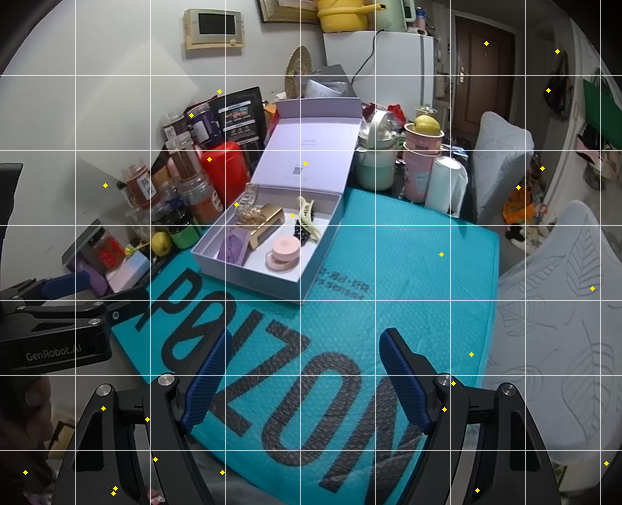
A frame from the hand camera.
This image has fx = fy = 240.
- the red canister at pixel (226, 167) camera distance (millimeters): 492
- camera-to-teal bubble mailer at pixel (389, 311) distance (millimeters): 343
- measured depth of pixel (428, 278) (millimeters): 366
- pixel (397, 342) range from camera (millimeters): 101
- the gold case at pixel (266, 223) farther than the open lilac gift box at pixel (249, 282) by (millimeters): 72
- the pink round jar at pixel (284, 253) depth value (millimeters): 397
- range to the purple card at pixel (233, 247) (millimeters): 417
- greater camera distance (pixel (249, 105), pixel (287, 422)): pixel (249, 105)
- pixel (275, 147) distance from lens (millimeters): 527
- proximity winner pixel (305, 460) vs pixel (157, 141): pixel (305, 460)
